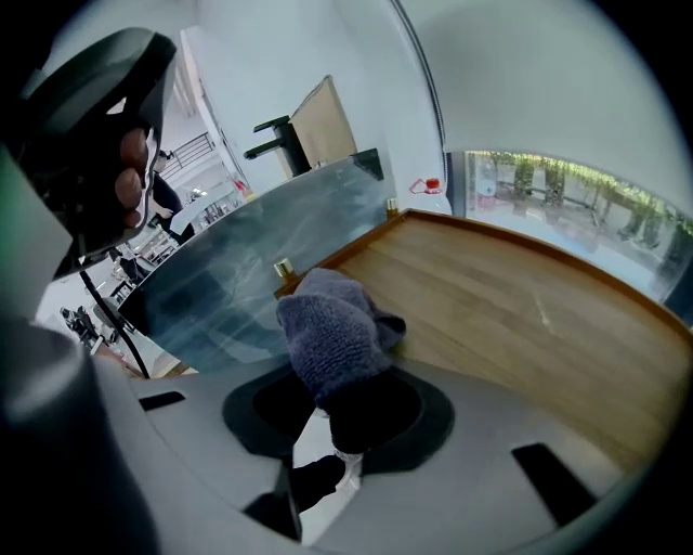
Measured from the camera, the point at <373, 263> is 23.0 cm away.
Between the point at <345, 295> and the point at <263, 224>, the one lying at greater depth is the point at <263, 224>.
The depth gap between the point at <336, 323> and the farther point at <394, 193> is 26.3 cm.
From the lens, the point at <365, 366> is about 7.2 cm away.
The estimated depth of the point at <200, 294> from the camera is 18.7 cm.
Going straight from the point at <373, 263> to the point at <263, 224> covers 16.5 cm.
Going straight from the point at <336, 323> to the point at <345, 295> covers 2.8 cm.
